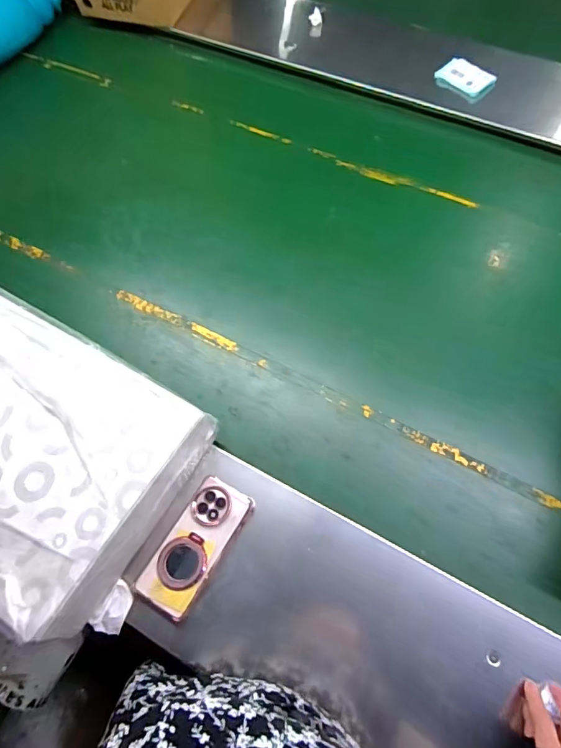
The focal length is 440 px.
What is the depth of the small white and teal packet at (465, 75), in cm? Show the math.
Edge pixels: (442, 66), (490, 87)
Physical span across the view ≈ 11.0 cm
Span in pixels = sqrt((490 - 442)^2 + (87 - 66)^2) = 52 px
Depth = focal length * physical span / span in pixels = 440 * 11.0 / 52 = 93.1 cm
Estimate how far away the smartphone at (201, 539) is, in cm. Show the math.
Edge pixels: (234, 488), (154, 607)
Physical span across the view ≈ 18.6 cm
Span in pixels = sqrt((234 - 154)^2 + (607 - 488)^2) = 143 px
Depth = focal length * physical span / span in pixels = 440 * 18.6 / 143 = 57.2 cm
